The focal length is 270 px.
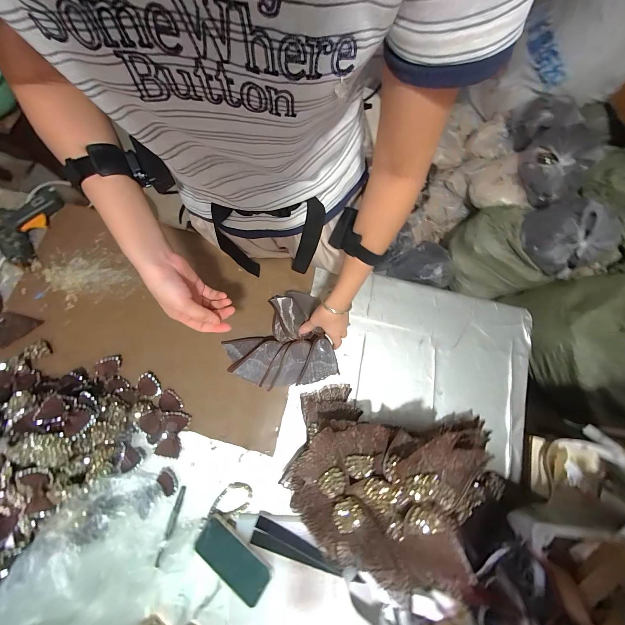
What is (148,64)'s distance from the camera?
0.197 m

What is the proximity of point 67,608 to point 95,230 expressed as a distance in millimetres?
793

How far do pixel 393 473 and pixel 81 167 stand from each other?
624mm

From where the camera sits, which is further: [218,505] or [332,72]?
[218,505]

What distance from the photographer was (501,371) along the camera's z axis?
61.8cm

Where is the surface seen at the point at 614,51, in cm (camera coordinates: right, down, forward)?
(113.4, -97.8, 100.2)

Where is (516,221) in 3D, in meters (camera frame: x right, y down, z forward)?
(0.787, -0.353, 1.031)

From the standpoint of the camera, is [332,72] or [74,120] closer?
[332,72]

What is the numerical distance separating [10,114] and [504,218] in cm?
202.1

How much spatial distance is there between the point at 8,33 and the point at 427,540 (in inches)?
32.02

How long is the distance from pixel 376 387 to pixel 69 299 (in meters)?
0.756

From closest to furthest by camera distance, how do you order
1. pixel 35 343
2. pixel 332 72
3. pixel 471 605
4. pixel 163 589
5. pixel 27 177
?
pixel 332 72 < pixel 471 605 < pixel 163 589 < pixel 35 343 < pixel 27 177

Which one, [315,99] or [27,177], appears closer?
[315,99]

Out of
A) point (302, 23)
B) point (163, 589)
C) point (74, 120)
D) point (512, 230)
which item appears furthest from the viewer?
point (512, 230)

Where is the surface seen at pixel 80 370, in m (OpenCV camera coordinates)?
(-0.517, 0.129, 0.594)

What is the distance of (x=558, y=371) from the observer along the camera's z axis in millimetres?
991

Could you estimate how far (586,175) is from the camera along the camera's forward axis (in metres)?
1.057

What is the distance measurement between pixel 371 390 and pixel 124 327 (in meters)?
0.597

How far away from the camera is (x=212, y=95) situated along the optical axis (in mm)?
217

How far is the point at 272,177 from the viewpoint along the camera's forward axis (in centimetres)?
32.0

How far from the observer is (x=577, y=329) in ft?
3.040

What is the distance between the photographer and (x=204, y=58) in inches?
7.56

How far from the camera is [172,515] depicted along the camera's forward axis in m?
0.542
